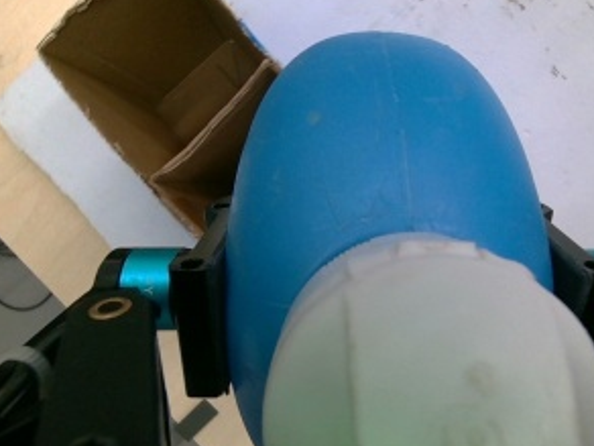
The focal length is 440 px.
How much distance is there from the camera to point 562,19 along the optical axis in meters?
0.373

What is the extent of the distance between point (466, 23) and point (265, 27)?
0.601ft

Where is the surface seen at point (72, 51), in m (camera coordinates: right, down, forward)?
(-0.138, -0.106, 0.283)

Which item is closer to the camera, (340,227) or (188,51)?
(340,227)

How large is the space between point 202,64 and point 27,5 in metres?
0.184

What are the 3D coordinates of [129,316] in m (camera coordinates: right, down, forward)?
(-0.030, 0.017, 0.081)

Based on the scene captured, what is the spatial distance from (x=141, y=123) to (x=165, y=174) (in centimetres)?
10.6

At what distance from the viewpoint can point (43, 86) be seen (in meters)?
0.435

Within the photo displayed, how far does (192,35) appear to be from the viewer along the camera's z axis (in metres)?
0.365

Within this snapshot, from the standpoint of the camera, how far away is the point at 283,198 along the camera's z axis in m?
0.090

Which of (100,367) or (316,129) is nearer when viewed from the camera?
(100,367)

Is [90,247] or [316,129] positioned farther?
[90,247]

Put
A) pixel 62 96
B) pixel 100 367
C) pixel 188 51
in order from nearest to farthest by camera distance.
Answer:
pixel 100 367 < pixel 188 51 < pixel 62 96

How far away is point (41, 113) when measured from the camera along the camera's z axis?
438 millimetres

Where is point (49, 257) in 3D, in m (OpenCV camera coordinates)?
(-0.244, 0.034, 0.458)

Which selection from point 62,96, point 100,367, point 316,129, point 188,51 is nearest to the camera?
point 100,367

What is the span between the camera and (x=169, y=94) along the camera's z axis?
0.415m

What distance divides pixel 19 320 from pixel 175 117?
1.055 m

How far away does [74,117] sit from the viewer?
43.4cm

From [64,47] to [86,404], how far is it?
271mm

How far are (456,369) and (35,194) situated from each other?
48.8 centimetres

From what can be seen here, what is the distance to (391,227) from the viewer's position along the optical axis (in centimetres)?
8.1

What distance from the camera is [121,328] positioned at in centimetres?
7.8
